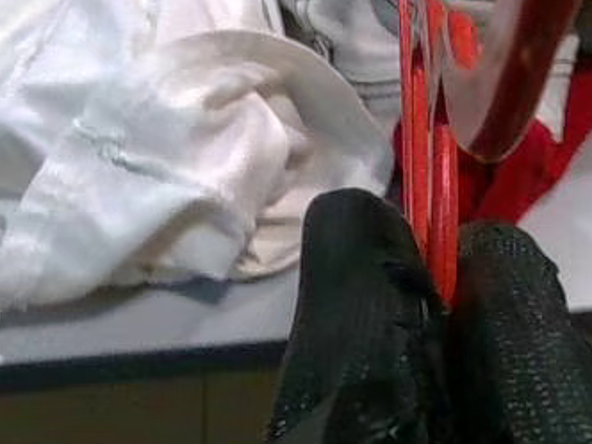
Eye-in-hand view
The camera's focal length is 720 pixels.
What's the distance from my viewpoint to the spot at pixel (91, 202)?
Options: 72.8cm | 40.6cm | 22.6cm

22.6cm

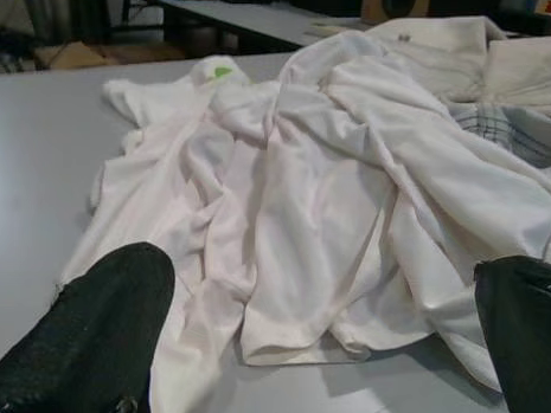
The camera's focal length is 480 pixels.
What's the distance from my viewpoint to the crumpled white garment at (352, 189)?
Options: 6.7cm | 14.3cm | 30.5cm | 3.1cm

30.5cm

